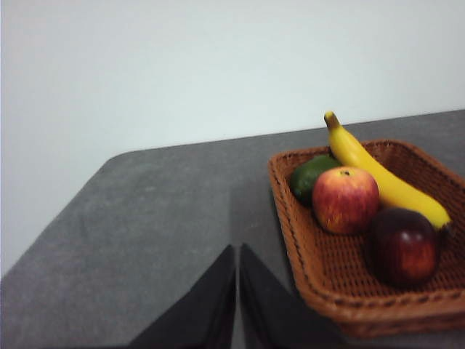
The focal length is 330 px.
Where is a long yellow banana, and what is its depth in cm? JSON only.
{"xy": [383, 179], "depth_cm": 37.8}
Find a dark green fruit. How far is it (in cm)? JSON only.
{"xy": [309, 177], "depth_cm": 40.1}
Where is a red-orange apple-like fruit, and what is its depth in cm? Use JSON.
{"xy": [345, 198], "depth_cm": 33.3}
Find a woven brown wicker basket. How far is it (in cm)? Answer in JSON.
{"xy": [320, 287], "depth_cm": 23.3}
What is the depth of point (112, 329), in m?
0.301
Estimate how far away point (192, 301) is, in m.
0.083
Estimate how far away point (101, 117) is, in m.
0.711
